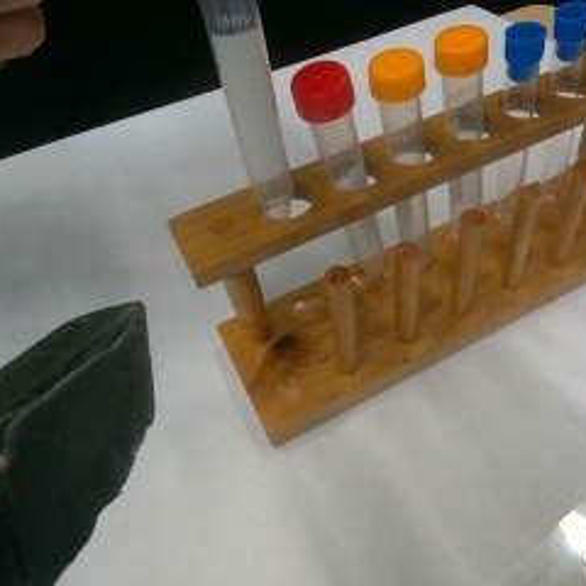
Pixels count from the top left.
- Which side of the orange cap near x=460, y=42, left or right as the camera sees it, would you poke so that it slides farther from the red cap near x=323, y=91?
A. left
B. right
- A
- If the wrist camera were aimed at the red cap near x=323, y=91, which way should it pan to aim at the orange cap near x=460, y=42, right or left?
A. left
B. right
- B
